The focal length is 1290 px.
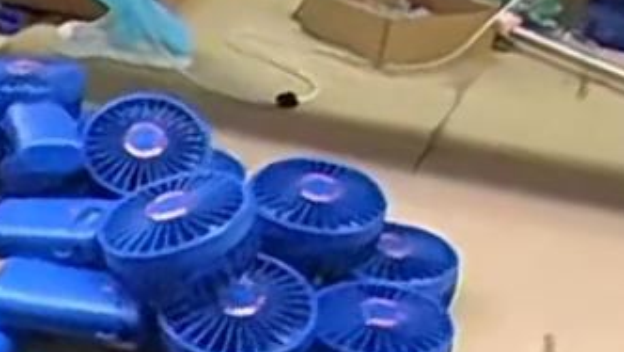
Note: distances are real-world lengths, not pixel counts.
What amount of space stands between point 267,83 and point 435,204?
0.304m

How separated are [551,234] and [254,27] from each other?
50.1cm

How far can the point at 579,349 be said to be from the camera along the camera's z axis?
87.6 centimetres

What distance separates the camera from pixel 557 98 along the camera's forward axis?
1.305 m

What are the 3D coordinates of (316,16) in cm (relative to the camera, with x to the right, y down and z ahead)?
(0.5, -17.3, 140.2)

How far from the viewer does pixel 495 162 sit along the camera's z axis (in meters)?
1.154

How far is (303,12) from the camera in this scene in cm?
140.9

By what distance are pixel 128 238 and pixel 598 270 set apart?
388mm

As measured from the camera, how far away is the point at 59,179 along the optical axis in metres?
0.835

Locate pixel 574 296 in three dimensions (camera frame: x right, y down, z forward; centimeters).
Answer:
(17.7, 8.2, 91.0)

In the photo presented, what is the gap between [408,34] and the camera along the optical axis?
1383 millimetres

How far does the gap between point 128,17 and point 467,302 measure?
0.529m

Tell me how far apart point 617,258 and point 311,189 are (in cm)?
26.2

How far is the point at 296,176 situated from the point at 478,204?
24.4 centimetres

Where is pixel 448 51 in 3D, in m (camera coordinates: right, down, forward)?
(0.146, -0.135, 1.422)

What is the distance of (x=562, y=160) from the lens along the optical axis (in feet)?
3.824

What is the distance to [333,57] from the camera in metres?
1.309

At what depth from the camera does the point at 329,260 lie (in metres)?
0.811
